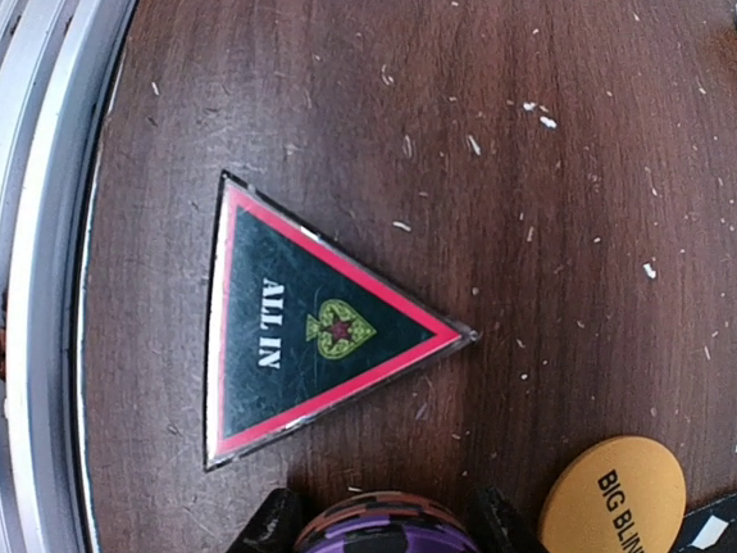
Question: Find the distance between pixel (101, 542) and the camera.
Answer: 9.2 cm

Question: In the actual world, pixel (182, 277) is how far from pixel (382, 379)?
Answer: 5.4 cm

Question: Could you tell me how far apart pixel (89, 497) and pixel (101, 542) really are?
Answer: 1.4 cm

Question: How much is the distance from pixel (577, 203) to pixel (646, 357)?
Answer: 4.7 cm

Question: I'm checking: pixel (382, 379) further than 20 cm from the camera?
Answer: No

Question: is pixel (577, 203) further away than 4.3 cm from cam
Answer: Yes

